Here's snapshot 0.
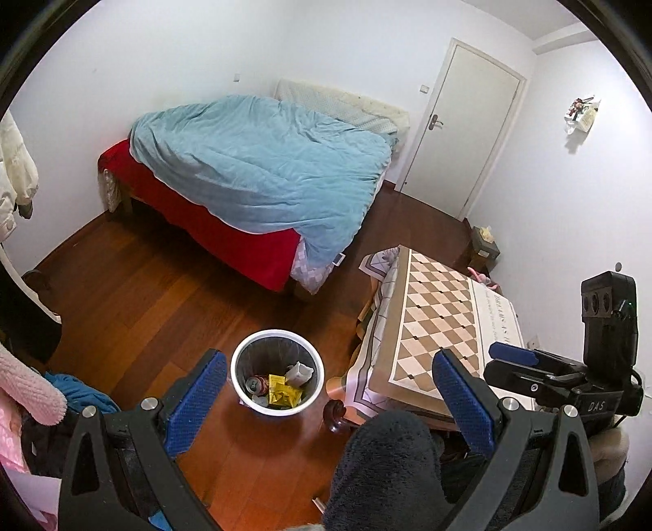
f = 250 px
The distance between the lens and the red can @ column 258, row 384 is 26.7 in.
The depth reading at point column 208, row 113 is 54.1 in.
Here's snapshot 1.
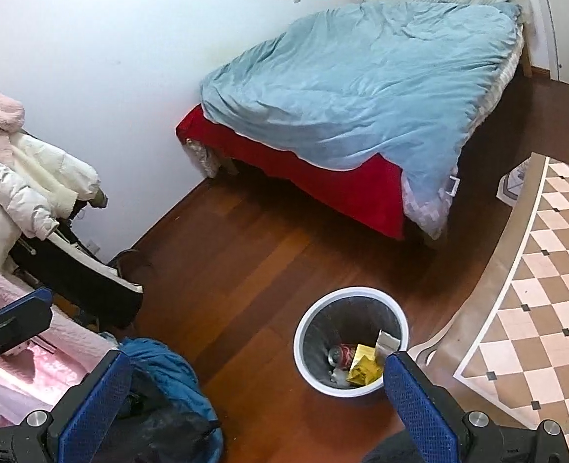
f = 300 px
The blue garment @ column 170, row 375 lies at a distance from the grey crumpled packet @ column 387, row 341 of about 25.3 in.
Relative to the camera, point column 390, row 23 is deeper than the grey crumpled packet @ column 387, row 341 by 35.4 in.
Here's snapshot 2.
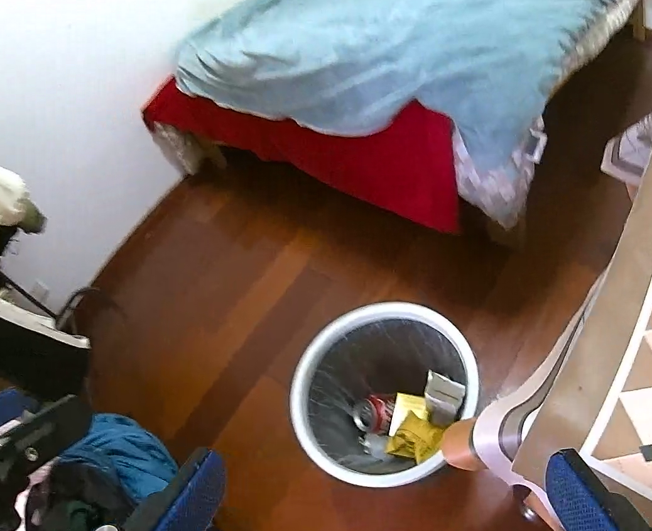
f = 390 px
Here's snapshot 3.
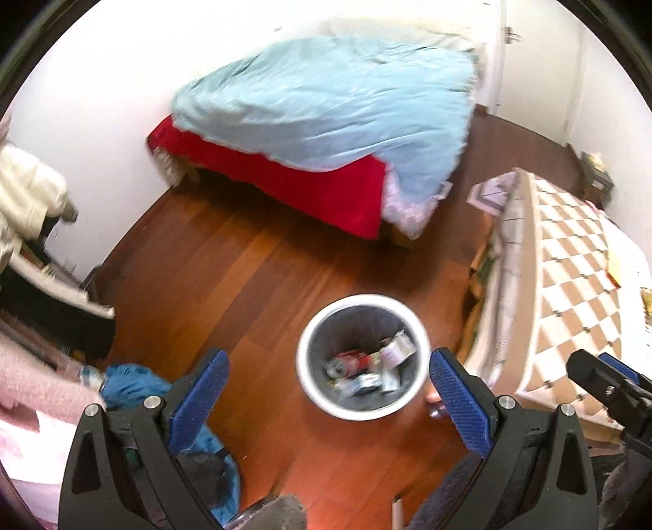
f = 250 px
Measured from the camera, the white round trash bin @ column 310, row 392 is 16.6 in away.
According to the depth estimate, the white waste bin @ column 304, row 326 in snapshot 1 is 26.0 in from the camera.
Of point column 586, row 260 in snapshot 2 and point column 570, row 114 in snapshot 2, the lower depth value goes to point column 586, row 260 in snapshot 2.
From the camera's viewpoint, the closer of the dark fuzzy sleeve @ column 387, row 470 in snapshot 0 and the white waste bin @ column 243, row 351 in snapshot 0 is the dark fuzzy sleeve.
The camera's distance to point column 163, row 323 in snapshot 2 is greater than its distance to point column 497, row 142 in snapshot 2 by 26.8 in.
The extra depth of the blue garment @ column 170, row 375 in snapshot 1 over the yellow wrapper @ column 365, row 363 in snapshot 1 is 7.1 in.
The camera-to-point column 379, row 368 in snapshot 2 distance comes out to 23.5 in.
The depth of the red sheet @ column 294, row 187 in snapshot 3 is 33.8 in.
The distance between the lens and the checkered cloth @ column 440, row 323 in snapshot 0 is 25.9 in.
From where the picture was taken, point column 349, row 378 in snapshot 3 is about 22.6 in away.
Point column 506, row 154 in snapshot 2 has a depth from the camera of 20.9 in.
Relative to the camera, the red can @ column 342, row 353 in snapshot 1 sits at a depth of 27.4 in.
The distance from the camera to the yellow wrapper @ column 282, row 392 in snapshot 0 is 25.3 in.
